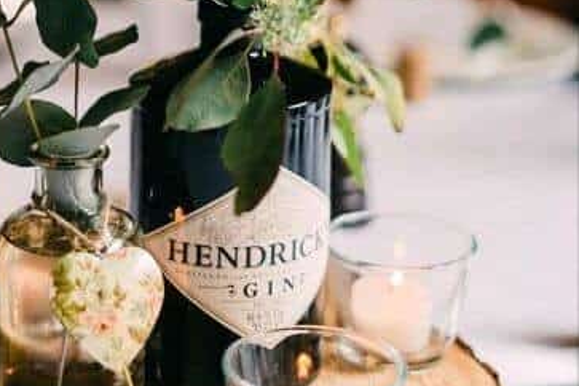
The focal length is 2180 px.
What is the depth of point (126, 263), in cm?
91.0
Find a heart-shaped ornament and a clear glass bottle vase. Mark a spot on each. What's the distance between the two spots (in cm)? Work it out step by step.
Heart-shaped ornament: pixel (109, 302), depth ≈ 89.8 cm
Clear glass bottle vase: pixel (34, 327), depth ≈ 93.2 cm
Offset in the image plane ≈ 3.7 cm
Depth offset = 93.2 - 89.8 = 3.4 cm
Total distance = √(offset in the image plane² + depth offset²) = √(3.7² + 3.4²) = 5.0 cm
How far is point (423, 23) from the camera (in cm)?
165.0
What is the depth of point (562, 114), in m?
1.483
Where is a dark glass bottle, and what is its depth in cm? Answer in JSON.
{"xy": [224, 241], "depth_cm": 94.5}
